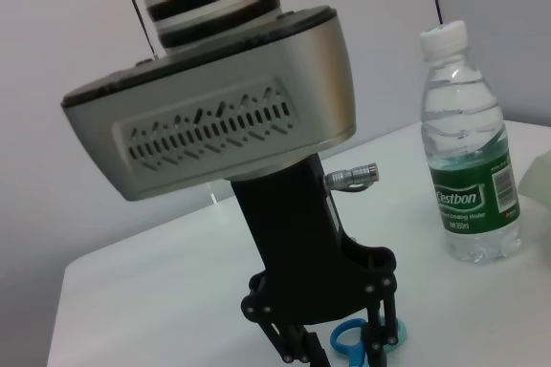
[request] Judging by the image, how wide do you think the bottle is?
[reply] About 5.9 centimeters.
